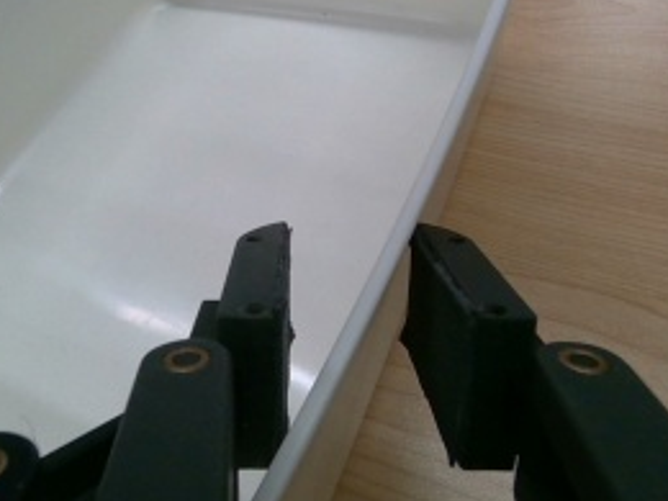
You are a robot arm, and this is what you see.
### Say which is more distant from the camera: the point at (x=515, y=265) or the point at (x=538, y=486).
point at (x=515, y=265)

### Please tell me the depth of the point at (x=250, y=173) as seen from the camera. Answer in centimetres. Number only.
21.9

### Which of the point at (x=242, y=296) and the point at (x=661, y=224) is the camera farther from?
point at (x=661, y=224)

### Would you say the point at (x=276, y=283) is behind the point at (x=641, y=173), depth-wise, from the camera's view?
no

### How far is it from the point at (x=641, y=173) over to the point at (x=276, y=283) (centimetres)? Number only.
17.1

